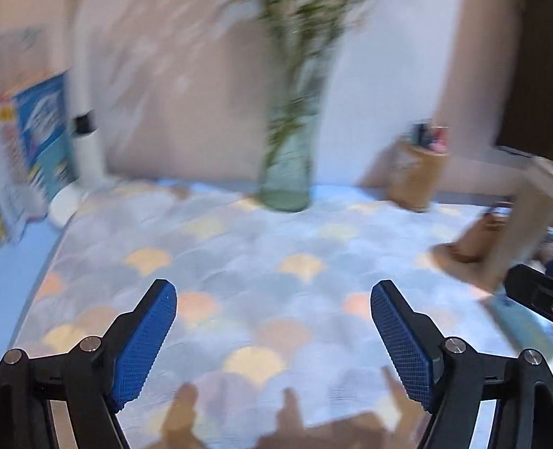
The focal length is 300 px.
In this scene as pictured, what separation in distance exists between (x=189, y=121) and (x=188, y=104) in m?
0.029

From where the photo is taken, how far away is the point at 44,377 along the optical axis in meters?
0.056

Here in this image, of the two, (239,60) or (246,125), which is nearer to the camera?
(239,60)

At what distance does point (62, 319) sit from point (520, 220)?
0.546m

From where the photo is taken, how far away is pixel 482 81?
0.430m

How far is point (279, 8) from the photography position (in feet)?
0.972

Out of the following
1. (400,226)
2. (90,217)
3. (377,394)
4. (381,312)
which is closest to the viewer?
(381,312)

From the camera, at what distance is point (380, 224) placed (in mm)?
445

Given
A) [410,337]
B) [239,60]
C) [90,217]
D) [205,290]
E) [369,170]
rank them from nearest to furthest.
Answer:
[410,337] < [205,290] < [90,217] < [239,60] < [369,170]

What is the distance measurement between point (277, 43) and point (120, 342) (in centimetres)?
37.1

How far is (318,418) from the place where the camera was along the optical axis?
0.215 meters

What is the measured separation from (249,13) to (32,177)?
39.9 centimetres

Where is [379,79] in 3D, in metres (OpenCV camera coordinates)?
(0.170, -0.234, 0.427)

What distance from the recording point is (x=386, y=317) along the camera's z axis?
99mm

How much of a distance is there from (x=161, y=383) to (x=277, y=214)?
0.937 ft

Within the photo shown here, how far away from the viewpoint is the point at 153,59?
376 millimetres

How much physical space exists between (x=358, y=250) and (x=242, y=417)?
0.260 m

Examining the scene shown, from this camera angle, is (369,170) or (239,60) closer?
(239,60)

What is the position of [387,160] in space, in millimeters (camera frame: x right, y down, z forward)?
(207, -116, 523)

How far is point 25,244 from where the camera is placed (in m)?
0.320

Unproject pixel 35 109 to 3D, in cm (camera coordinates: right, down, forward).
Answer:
(-34.5, -15.8, 30.1)

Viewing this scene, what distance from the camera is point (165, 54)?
0.374m

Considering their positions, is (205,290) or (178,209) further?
(178,209)
